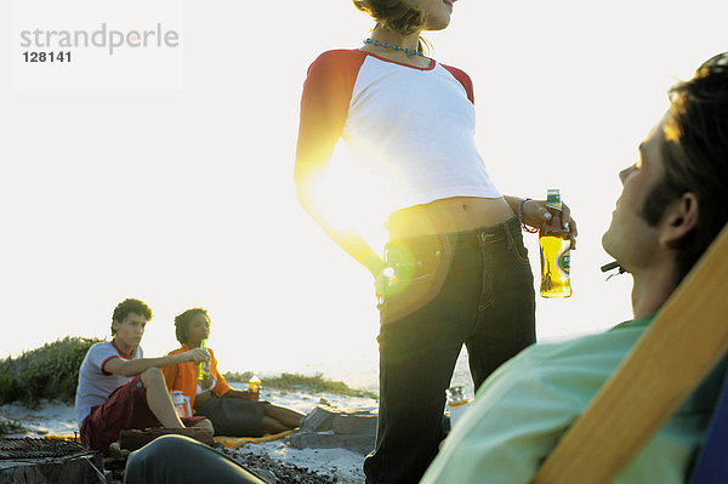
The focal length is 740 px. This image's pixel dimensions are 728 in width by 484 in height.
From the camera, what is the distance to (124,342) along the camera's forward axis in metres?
6.75

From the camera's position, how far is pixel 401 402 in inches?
88.3

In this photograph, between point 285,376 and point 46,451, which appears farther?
point 285,376

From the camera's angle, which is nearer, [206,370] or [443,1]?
[443,1]

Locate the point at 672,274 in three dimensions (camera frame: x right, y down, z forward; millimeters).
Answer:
(489, 52, 1174)

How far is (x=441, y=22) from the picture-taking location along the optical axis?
2.60 m

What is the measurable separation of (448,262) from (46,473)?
225cm

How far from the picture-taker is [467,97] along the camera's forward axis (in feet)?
9.05

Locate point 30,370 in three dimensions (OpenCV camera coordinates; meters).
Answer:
(-4.74, 1.83, 10.55)

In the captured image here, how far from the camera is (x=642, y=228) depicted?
123cm

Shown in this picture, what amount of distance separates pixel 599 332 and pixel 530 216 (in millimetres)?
1532

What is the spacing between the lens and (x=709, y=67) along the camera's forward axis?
116cm

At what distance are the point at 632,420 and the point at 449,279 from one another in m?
1.41

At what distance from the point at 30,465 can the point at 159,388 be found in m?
2.87

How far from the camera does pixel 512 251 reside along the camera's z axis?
7.90ft

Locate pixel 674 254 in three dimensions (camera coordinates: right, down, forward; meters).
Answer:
(0.49, 0.02, 1.17)

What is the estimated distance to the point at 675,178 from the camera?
45.3 inches

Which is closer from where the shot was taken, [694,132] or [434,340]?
[694,132]

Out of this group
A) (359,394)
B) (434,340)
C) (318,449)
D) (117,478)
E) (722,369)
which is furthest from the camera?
(359,394)

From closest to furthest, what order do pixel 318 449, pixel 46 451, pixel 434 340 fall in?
pixel 434 340 → pixel 46 451 → pixel 318 449

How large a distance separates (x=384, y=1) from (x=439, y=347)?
119 cm

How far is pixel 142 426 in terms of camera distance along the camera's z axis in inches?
239

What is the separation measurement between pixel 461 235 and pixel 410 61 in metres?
0.70
